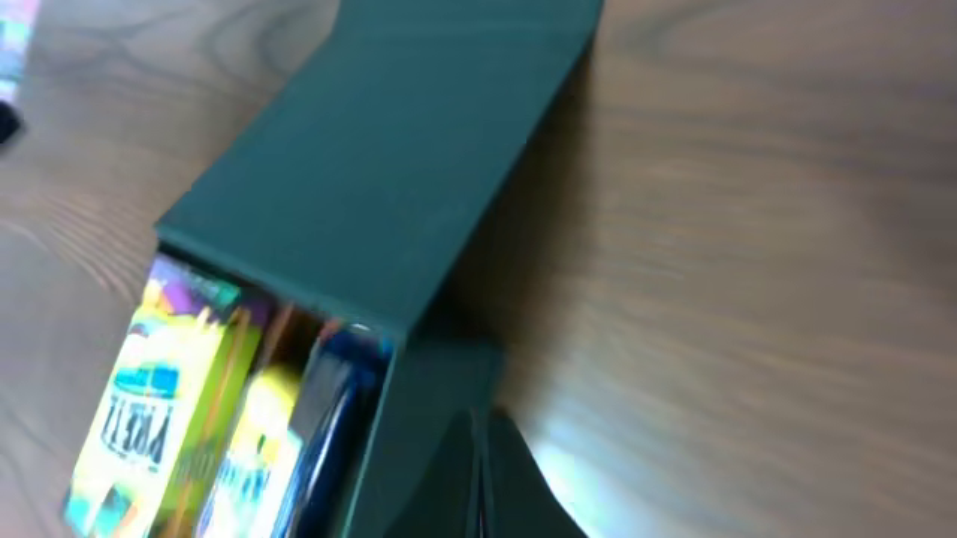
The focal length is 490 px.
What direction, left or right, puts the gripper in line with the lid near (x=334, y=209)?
Left.
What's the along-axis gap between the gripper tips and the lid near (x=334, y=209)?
Around 149mm.
